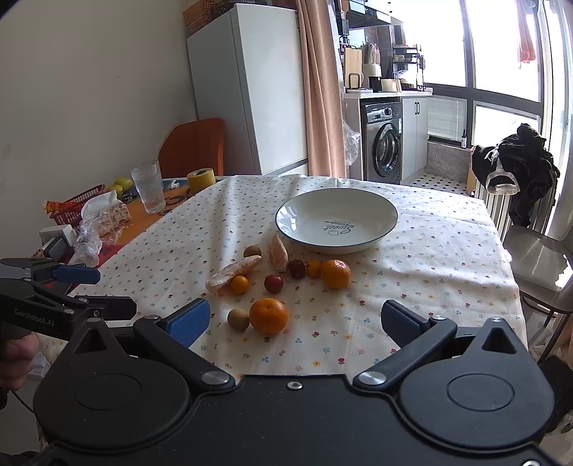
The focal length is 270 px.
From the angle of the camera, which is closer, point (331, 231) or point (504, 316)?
point (504, 316)

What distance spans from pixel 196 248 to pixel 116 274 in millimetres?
169

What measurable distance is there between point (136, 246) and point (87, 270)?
0.939 feet

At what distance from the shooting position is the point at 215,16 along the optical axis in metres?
0.975

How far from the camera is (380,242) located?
423 millimetres

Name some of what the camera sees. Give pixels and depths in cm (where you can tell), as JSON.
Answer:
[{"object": "grey chair", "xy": [541, 262]}, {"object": "yellow tape roll", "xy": [201, 180], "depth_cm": 71.3}, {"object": "small brown fruit", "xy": [238, 319], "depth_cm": 29.5}, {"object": "white bowl", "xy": [337, 220], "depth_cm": 48.4}]

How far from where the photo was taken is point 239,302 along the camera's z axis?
0.344m

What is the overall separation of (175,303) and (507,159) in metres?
1.313

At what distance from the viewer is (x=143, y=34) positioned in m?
0.991

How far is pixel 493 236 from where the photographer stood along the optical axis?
1.273 ft

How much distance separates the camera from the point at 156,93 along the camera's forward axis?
120.5 cm

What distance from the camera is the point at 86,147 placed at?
1.021 m

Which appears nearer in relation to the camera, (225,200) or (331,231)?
(331,231)

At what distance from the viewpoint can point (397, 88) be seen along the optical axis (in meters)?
1.822

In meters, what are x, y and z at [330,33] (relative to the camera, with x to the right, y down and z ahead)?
(0.192, -1.090, 1.121)

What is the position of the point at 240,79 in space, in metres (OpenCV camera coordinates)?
(-0.242, -0.706, 1.035)

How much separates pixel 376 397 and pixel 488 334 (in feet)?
0.161
